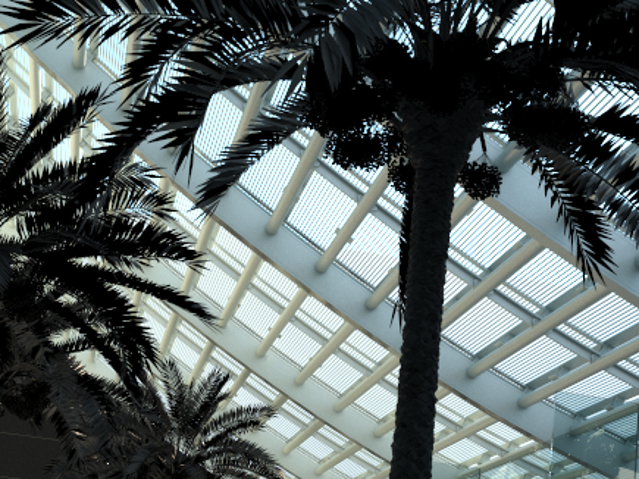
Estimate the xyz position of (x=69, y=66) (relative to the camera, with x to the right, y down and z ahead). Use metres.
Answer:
(-3.78, -2.57, 20.13)

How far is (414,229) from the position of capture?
786cm

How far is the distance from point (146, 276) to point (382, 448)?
19.1 feet

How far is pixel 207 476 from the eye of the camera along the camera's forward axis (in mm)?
25659

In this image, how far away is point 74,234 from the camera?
1217cm

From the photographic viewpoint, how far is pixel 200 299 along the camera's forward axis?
25722 millimetres

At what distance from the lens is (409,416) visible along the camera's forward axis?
7.42 meters

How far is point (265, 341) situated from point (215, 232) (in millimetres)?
2872

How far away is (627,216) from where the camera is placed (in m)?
9.59

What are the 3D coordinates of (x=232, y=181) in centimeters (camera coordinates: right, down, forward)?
(-65, -42, 991)

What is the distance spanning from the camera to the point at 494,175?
857cm

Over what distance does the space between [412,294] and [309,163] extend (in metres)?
9.50

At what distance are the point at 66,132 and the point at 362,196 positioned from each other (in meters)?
4.69

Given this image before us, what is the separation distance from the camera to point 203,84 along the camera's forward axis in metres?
6.75

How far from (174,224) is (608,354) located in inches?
360

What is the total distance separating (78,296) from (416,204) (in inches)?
230

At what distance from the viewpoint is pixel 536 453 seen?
8.65 m

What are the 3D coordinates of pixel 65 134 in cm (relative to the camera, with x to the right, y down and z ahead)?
(-267, -108, 1388)
